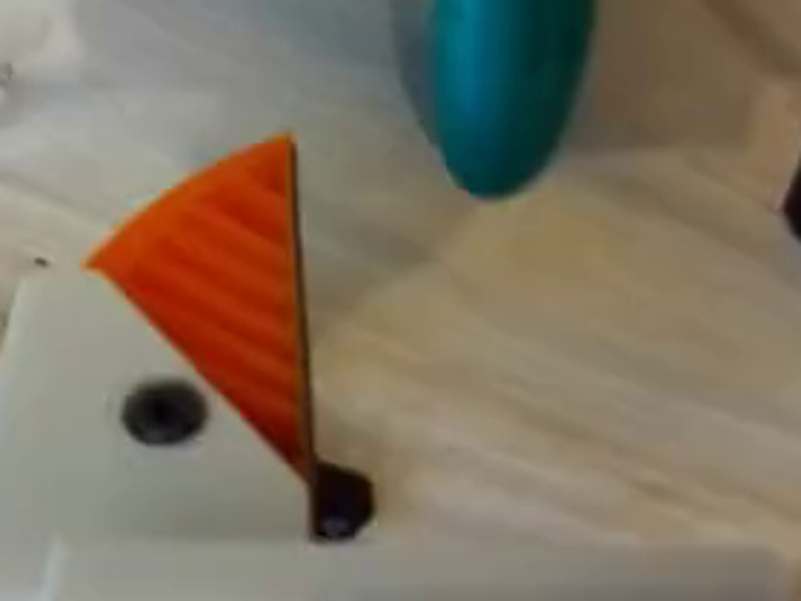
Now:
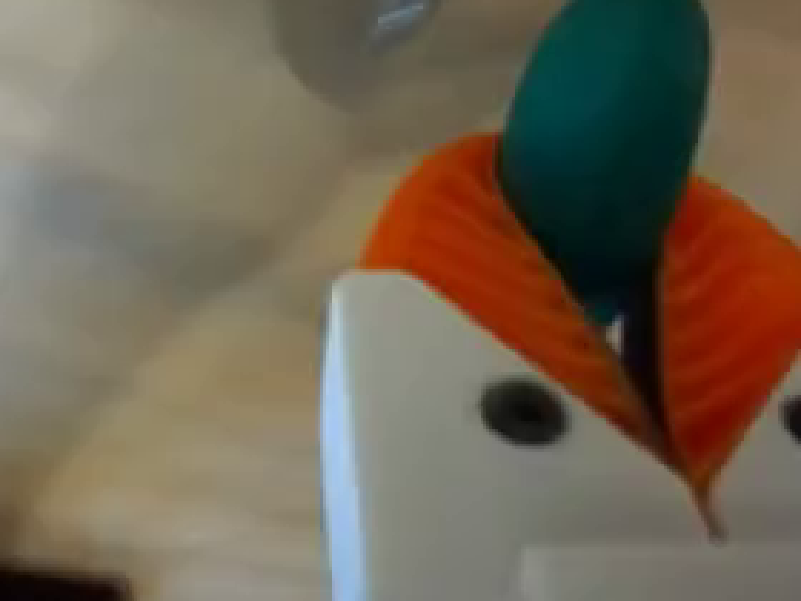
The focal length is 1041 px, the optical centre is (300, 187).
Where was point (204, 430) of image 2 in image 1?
[465, 293]
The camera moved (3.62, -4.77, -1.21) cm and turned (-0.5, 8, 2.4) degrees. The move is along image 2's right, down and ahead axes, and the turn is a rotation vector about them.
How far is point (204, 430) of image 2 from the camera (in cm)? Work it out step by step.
In image 1: (465, 293)
Lens distortion: small
Without the rotation = (465, 293) rotated by (0.5, -8, -2.4) degrees = (322, 279)
Disparity in y = 279 - 430 = -151 px
Pixels from centre = 279 - 187 = 92 px
Depth = (focal length * move down - pixels from centre * move ahead) / disparity = (1041 * (-4.77) - 92 * (-1.21)) / (-151) = (-4965.57 - (-111.32)) / (-151) = -4854.25 / (-151) = 32.1 cm
